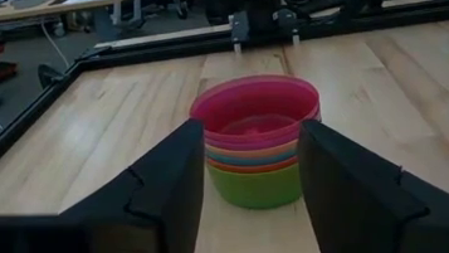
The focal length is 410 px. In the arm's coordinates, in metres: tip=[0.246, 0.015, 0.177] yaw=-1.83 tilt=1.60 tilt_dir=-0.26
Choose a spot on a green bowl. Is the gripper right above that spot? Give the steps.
Green bowl: pixel (267, 190)
Spot straight below the gripper: below the image
Gap right in the image ≈ 0.002 m
Gap up in the image ≈ 0.198 m
Image right, in the arm's axes = (cos(yaw), sin(yaw)) = (cos(-1.83), sin(-1.83)) = (-0.256, -0.967)
Image up, in the arm's axes = (-sin(yaw), cos(yaw)) = (0.967, -0.256)
Move = gap right × image right + gap up × image up = 0.002 × (-0.256, -0.967) + 0.198 × (0.967, -0.256) = (0.191, -0.053) m
Target = tip + move = (0.246, 0.015) + (0.191, -0.053) = (0.437, -0.038) m
Distance to move = √(0.191² + (-0.053)²) = 0.198 m
Lined up (within 0.02 m)? 0.198 ≥ 0.02, so no
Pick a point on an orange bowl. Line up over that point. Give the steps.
Orange bowl: pixel (239, 169)
Spot straight below the gripper: below the image
Gap right in the image ≈ -0.018 m
Gap up in the image ≈ 0.197 m
Image right, in the arm's axes = (cos(yaw), sin(yaw)) = (cos(-1.83), sin(-1.83)) = (-0.256, -0.967)
Image up, in the arm's axes = (-sin(yaw), cos(yaw)) = (0.967, -0.256)
Move = gap right × image right + gap up × image up = -0.018 × (-0.256, -0.967) + 0.197 × (0.967, -0.256) = (0.195, -0.033) m
Target = tip + move = (0.246, 0.015) + (0.195, -0.033) = (0.441, -0.018) m
Distance to move = √(0.195² + (-0.033)²) = 0.198 m
Lined up before moving (within 0.02 m)? 0.198 ≥ 0.02, so no
